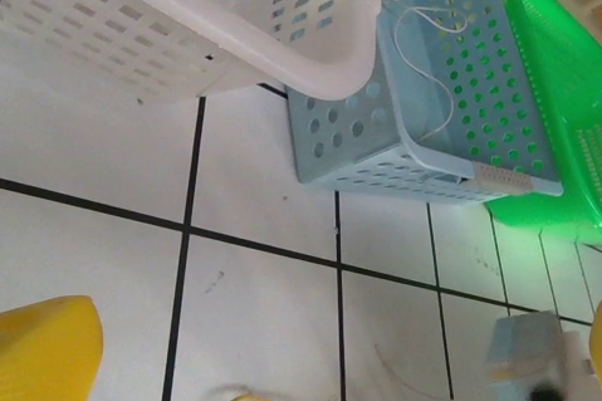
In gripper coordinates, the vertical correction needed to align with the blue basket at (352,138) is 1.7 inches down.
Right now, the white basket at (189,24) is 3.6 inches from the gripper tips.
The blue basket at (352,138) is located 6.8 inches from the end effector's fingertips.
